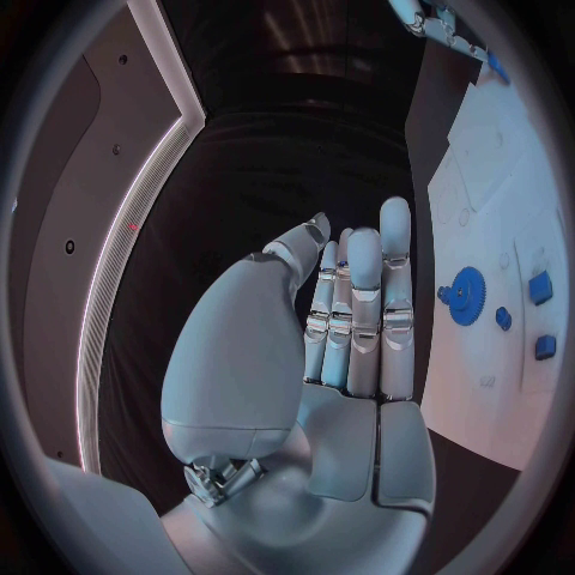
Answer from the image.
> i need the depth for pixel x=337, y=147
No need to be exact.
About 0.80 meters.
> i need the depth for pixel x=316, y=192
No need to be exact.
About 0.73 meters.
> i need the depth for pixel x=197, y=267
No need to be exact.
About 0.76 meters.
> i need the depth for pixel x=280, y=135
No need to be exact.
About 0.93 meters.
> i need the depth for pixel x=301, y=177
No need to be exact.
About 0.78 meters.
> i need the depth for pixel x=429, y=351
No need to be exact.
About 0.20 meters.
